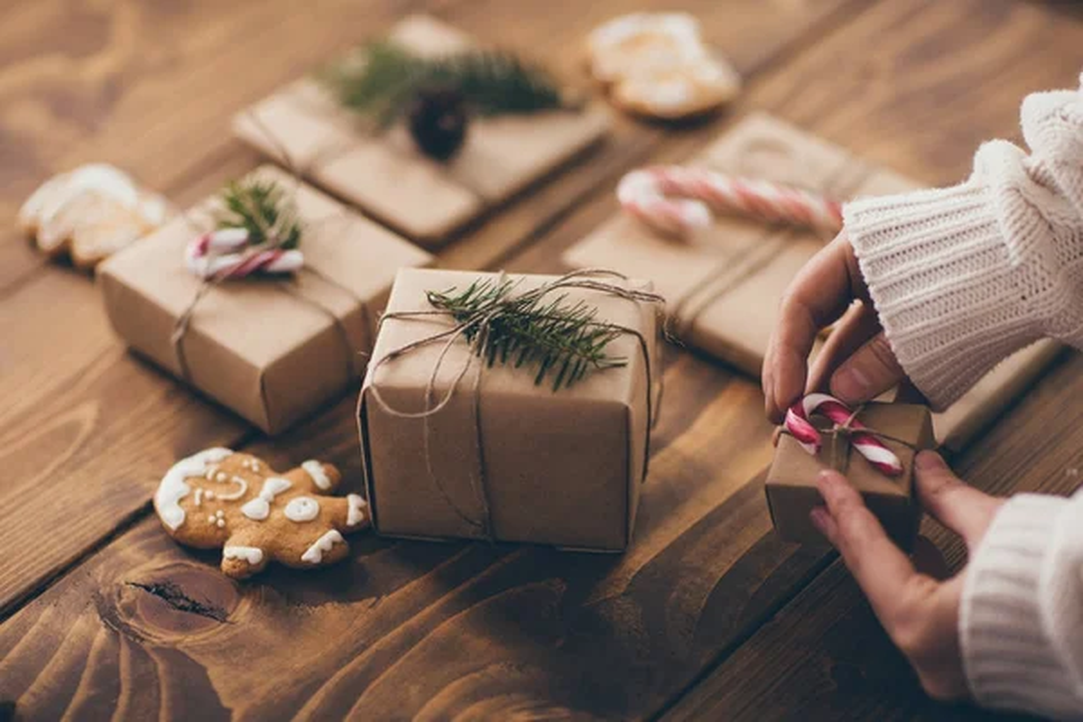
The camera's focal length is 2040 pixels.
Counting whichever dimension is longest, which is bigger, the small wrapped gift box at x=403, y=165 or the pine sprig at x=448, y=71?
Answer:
the small wrapped gift box
